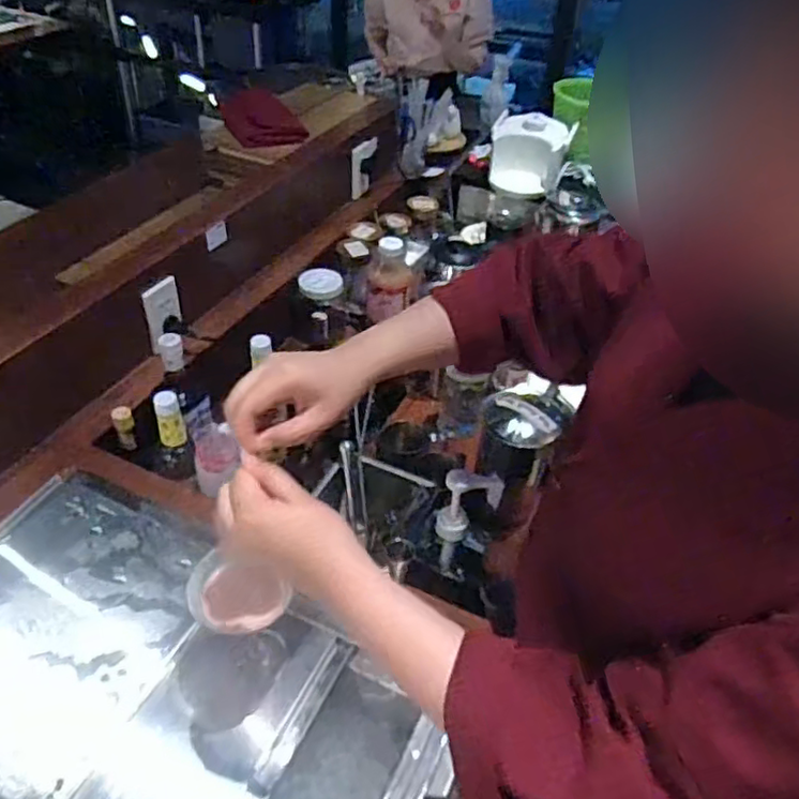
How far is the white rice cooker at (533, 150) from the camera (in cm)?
162.2
